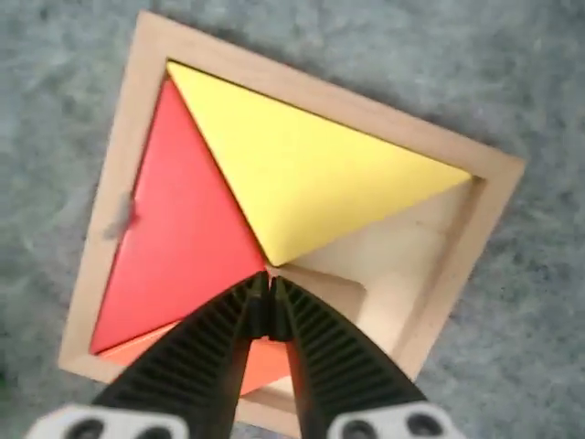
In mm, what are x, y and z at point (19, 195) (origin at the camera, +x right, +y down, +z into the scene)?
(-94, -8, 138)

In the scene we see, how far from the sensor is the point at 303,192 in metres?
0.131

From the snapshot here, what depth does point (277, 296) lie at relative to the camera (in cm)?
11.5

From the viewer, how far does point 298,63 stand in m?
0.128

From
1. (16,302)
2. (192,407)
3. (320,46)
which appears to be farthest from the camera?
(16,302)

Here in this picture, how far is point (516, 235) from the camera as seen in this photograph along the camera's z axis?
143 millimetres

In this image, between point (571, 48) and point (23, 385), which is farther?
point (23, 385)

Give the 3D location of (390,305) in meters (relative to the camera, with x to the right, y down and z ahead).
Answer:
(0.032, 0.030, 0.147)

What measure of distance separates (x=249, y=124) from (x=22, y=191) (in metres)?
0.080

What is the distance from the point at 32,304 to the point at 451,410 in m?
0.161

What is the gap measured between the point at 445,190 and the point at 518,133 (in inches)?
1.13

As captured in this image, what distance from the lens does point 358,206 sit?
0.434ft

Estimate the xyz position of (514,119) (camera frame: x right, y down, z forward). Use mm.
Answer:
(68, -32, 132)

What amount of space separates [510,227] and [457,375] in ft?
0.196

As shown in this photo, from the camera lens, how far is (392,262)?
142 mm

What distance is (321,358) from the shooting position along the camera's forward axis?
9.3 centimetres

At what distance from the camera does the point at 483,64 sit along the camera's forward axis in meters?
0.128

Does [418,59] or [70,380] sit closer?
[418,59]

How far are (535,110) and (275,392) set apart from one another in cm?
13.5

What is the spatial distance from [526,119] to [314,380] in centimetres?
10.5

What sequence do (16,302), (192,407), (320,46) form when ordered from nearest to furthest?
(192,407) < (320,46) < (16,302)

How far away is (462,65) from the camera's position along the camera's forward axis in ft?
0.420

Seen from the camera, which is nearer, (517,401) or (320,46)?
(320,46)
